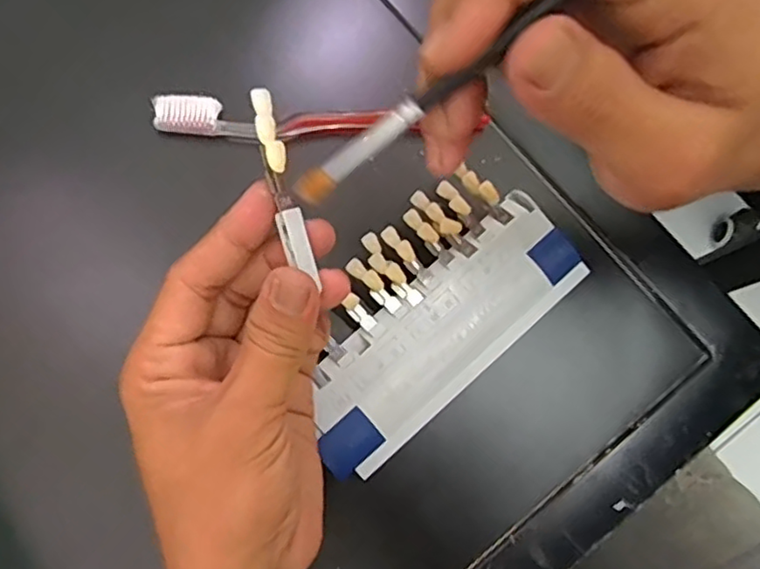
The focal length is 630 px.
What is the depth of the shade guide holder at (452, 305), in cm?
33.4
